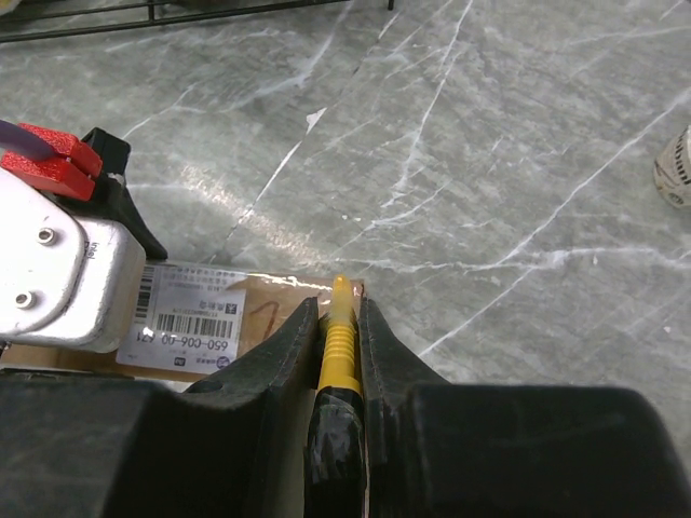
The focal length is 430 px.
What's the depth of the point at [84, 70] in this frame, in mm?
Approximately 372 mm
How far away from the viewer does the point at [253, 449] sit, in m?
Approximately 0.053 m
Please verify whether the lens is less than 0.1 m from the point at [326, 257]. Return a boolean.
False
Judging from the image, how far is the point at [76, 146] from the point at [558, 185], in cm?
Approximately 34.3 cm
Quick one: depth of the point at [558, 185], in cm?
Approximately 35.4 cm
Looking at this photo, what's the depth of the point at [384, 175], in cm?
Approximately 35.6 cm
